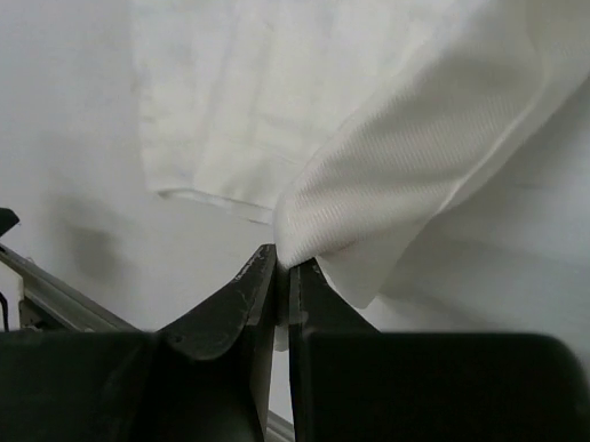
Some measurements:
Seen from the camera, the point at x=104, y=270 lies at a depth of 42.9 centimetres.
From the viewpoint of this photo, the point at x=241, y=235 is 28.2 centimetres away.
The point at x=548, y=273 sits 16.2 centimetres from the camera.
Between the point at x=571, y=189 and the point at x=98, y=159, the greater distance from the camera belongs to the point at x=98, y=159.
In the real scene, the point at x=571, y=189 and the point at x=146, y=106 are separated by 29.1 centimetres, point to point.
Between the point at x=300, y=159 and the point at x=146, y=106, the one closer to the camera is the point at x=300, y=159.
The distance separating the point at x=241, y=235 and the point at x=300, y=159 is roughly 7.2 centimetres.
